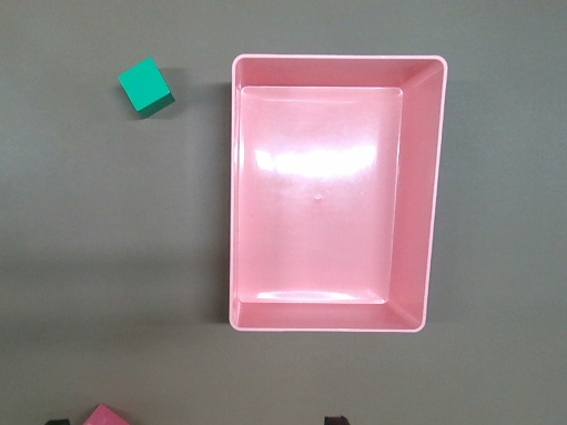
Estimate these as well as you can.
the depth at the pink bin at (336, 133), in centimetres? 58.3 cm
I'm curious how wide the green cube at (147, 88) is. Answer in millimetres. 50 mm
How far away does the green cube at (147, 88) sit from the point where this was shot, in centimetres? 53.1 cm
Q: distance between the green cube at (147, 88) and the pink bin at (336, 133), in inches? 10.1 in
